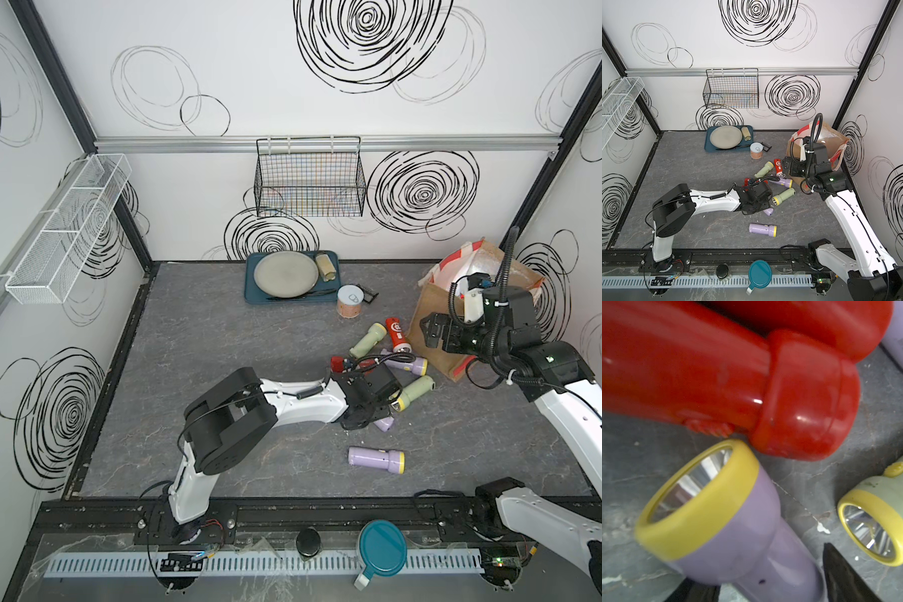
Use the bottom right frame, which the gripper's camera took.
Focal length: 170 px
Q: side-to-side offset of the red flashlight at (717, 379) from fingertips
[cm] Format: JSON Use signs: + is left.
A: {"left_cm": 1.6}
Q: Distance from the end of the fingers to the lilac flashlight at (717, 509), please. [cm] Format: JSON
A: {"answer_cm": 6.1}
